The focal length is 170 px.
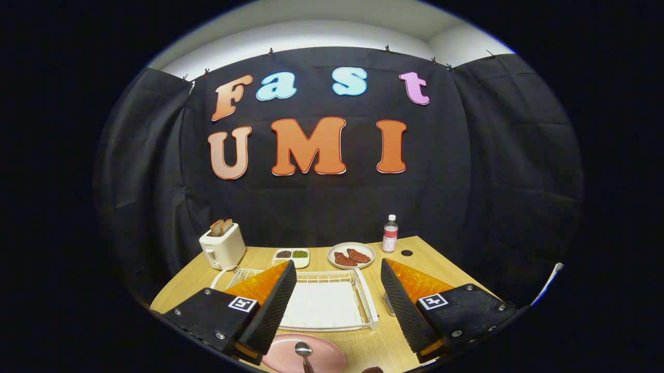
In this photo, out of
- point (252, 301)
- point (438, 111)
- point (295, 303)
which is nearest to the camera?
point (252, 301)

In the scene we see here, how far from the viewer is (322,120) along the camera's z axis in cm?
71.7

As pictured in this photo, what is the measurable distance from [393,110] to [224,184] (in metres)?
0.97

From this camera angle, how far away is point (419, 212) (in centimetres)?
83.3

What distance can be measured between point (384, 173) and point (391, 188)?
9.4 centimetres

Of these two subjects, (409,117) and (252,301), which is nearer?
(252,301)

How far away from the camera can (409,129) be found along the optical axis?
755 mm

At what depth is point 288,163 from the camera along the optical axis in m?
0.74

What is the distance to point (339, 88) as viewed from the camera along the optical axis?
694 millimetres

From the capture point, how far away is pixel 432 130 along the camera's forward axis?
76.2 centimetres

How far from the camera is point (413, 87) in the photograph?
71.0cm

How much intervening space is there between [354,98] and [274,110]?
15.60 inches

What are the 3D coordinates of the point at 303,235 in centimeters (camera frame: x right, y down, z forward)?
(-16.1, 24.1, 80.4)

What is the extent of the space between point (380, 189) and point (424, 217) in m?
0.32

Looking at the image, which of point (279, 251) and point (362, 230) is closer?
point (279, 251)

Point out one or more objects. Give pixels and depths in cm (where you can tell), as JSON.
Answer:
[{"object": "small wire basket", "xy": [388, 304]}, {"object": "white dish rack", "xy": [358, 290]}, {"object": "metal spoon", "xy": [303, 352]}, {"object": "plastic bottle", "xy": [390, 234], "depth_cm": 63.2}, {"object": "small white dish", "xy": [291, 256], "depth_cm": 63.4}, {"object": "wooden table", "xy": [441, 269], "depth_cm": 47.0}]

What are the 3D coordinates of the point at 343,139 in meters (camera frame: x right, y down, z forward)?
(0.031, -0.286, 0.740)

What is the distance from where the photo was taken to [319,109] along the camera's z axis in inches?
27.89
